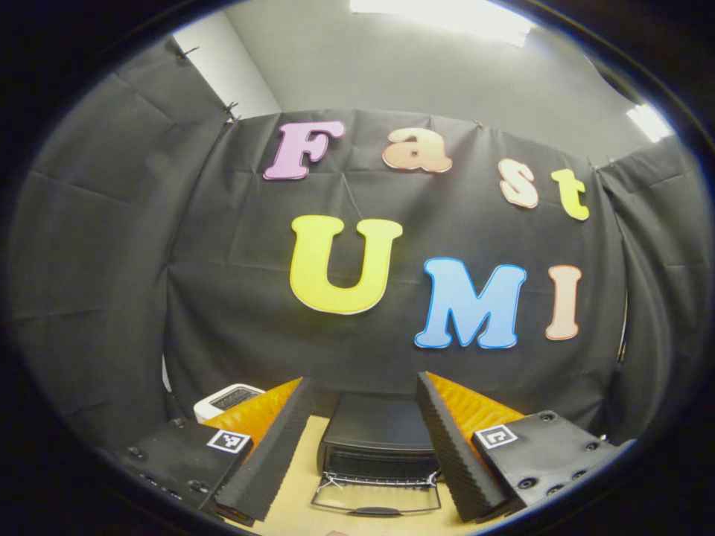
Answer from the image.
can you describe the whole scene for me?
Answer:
a fisheye view looks out between two gripper fingers with orange insides toward a black boxy appliance with a wire rack on a light tabletop. behind it hangs a black cloth with big colorful letters on it, and a white device sits off to the left. bright ceiling lights show at the top.
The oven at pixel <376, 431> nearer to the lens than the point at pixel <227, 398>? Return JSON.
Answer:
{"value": true}
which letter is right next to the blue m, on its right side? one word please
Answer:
i
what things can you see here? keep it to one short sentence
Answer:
colorful letters on a black cloth backdrop, a black boxy appliance with a wire rack, a white device, a light tabletop and two gripper fingers.
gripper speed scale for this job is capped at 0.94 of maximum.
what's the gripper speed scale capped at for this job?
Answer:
0.94 of maximum
